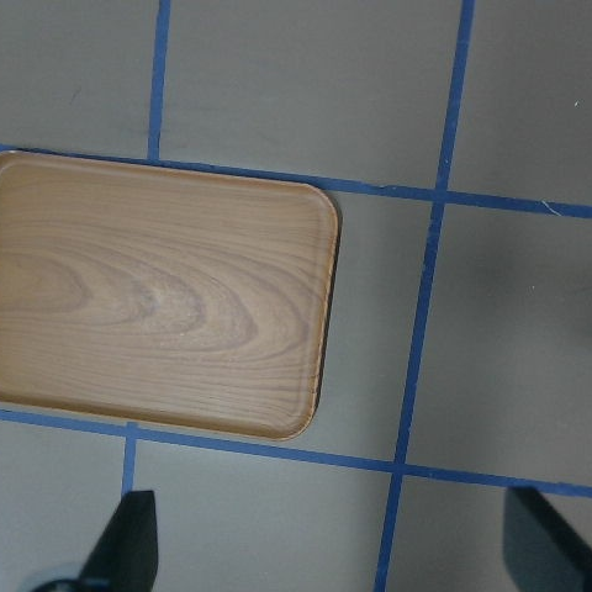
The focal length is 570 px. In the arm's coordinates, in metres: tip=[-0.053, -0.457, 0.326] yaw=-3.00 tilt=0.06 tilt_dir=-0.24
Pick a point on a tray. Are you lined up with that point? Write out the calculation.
Tray: at (146, 292)
Going straight down, the gripper lands at: (322, 329)
Error right in the image ≈ -0.155 m
Error up in the image ≈ 0.034 m
Image right, in the arm's axes = (cos(yaw), sin(yaw)) = (cos(-3.00), sin(-3.00)) = (-0.990, -0.141)
Image up, in the arm's axes = (-sin(yaw), cos(yaw)) = (0.141, -0.990)
Move = error right × image right + error up × image up = -0.155 × (-0.990, -0.141) + 0.034 × (0.141, -0.990) = (0.158, -0.012) m
New position = tip + move = (-0.053, -0.457) + (0.158, -0.012) = (0.105, -0.469) m
Length of the move = √(0.158² + (-0.012)²) = 0.158 m
Lined up (within 0.02 m)? 0.158 ≥ 0.02, so no
